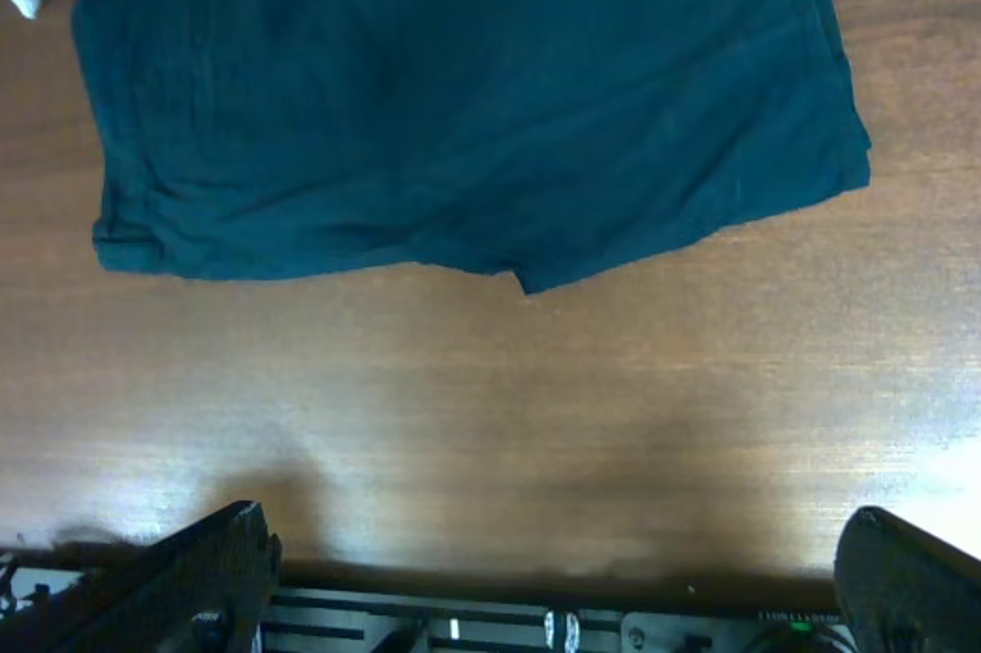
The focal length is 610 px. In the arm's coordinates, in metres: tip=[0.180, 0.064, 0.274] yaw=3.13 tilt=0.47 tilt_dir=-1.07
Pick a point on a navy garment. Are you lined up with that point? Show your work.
Navy garment: pixel (528, 125)
Where the gripper would land: (670, 360)
Error right in the image ≈ -0.087 m
Error up in the image ≈ 0.146 m
Image right, in the arm's axes = (cos(yaw), sin(yaw)) = (cos(3.13), sin(3.13)) = (-1.000, 0.012)
Image up, in the arm's axes = (-sin(yaw), cos(yaw)) = (-0.012, -1.000)
Move = error right × image right + error up × image up = -0.087 × (-1.000, 0.012) + 0.146 × (-0.012, -1.000) = (0.085, -0.147) m
New position = tip + move = (0.180, 0.064) + (0.085, -0.147) = (0.265, -0.083) m
Distance to move = √(0.085² + (-0.147)²) = 0.170 m
Lined up (within 0.02 m)? 0.170 ≥ 0.02, so no
